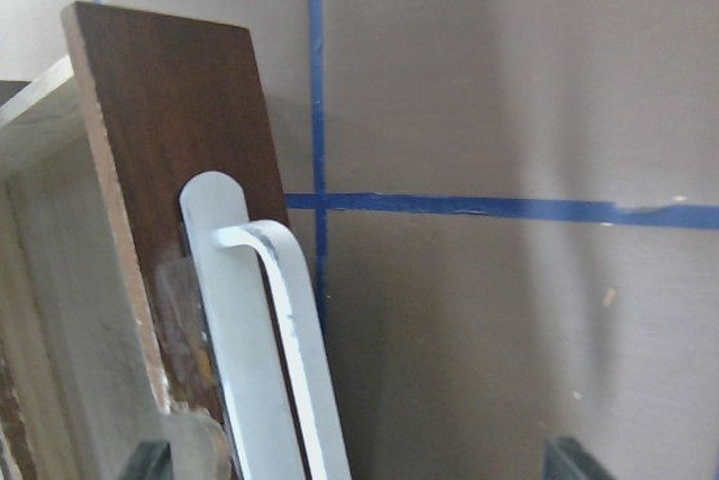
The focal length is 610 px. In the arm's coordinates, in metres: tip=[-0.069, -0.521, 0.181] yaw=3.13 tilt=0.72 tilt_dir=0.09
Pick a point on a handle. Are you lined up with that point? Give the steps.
Handle: at (224, 236)
Going straight down, the gripper lands at: (599, 302)
Offset right in the image ~ -0.079 m
Offset up in the image ~ 0.045 m
Image right, in the arm's axes = (cos(yaw), sin(yaw)) = (cos(3.13), sin(3.13)) = (-1.000, 0.012)
Image up, in the arm's axes = (-sin(yaw), cos(yaw)) = (-0.012, -1.000)
Move = offset right * image right + offset up * image up = -0.079 * (-1.000, 0.012) + 0.045 * (-0.012, -1.000) = (0.078, -0.046) m
Goal = tip + move = (-0.069, -0.521) + (0.078, -0.046) = (0.009, -0.567) m
Distance to move = sqrt(0.078**2 + (-0.046)**2) = 0.091 m
Lined up (within 0.02 m)? 0.091 >= 0.02, so no
